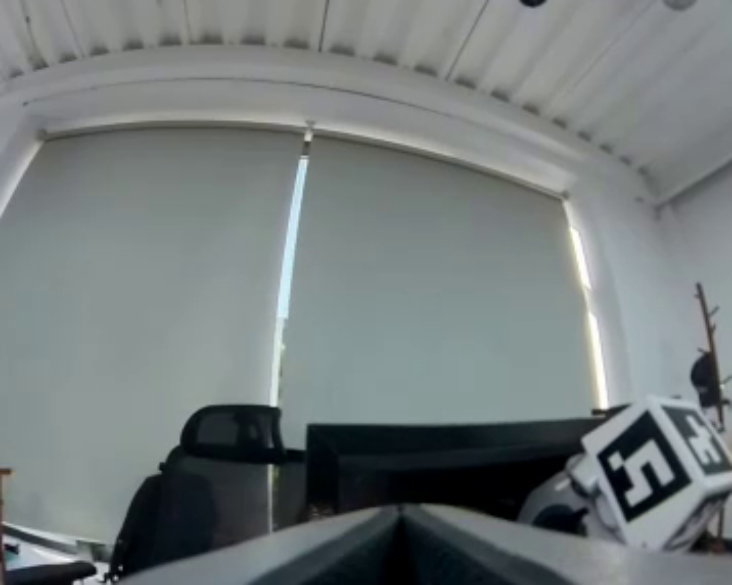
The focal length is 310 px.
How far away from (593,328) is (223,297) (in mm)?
1998

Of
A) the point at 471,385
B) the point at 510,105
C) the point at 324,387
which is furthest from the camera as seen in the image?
the point at 510,105

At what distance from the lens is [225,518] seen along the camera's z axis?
804mm

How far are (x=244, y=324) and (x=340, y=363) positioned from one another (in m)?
0.43

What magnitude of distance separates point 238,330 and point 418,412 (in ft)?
2.67

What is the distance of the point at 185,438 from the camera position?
0.76 m

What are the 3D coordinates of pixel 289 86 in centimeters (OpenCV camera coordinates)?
(-39.8, -108.3, 151.5)

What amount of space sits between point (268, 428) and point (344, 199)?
110.8cm

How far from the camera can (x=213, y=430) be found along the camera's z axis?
0.79m

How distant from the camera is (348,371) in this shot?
1202mm

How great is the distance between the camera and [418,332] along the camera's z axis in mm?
1325

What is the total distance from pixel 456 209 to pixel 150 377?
65.02 inches

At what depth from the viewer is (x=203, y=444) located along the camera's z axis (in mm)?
764

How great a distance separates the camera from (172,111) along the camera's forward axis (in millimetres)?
1474

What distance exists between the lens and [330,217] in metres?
1.46

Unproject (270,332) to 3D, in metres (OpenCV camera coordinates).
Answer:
(-0.389, 0.155, 1.228)

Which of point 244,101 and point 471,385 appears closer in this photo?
point 471,385

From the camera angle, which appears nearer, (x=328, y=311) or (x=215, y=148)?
(x=328, y=311)

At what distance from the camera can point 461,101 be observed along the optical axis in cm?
159.5

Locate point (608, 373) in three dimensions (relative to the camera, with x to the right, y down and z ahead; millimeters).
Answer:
(1402, 410, 1446)

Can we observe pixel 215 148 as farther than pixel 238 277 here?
Yes

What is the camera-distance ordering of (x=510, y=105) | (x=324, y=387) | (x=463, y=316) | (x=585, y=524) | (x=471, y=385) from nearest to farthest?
(x=585, y=524), (x=324, y=387), (x=471, y=385), (x=463, y=316), (x=510, y=105)

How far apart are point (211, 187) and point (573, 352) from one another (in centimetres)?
206.3
